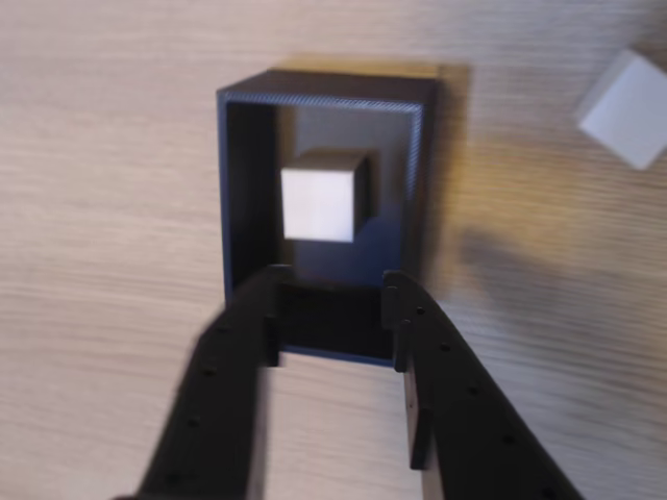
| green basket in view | No |
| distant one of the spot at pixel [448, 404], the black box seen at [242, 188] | The black box seen at [242, 188] |
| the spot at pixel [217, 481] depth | 6.3cm |
